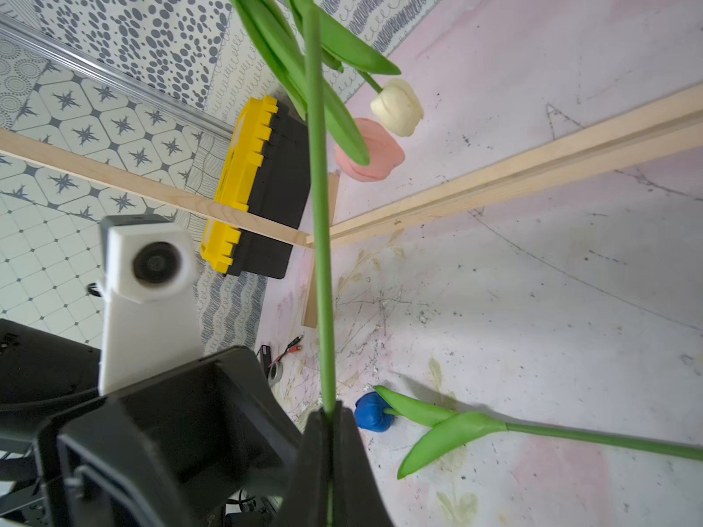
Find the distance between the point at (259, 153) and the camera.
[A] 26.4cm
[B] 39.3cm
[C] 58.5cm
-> C
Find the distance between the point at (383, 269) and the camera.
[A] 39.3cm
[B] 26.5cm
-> A
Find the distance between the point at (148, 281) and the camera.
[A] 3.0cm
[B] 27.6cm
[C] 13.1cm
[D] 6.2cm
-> C
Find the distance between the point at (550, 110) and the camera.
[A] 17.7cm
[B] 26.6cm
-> B
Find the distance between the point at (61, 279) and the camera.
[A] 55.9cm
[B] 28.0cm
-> A
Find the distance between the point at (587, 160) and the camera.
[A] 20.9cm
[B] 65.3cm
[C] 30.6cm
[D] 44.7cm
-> A
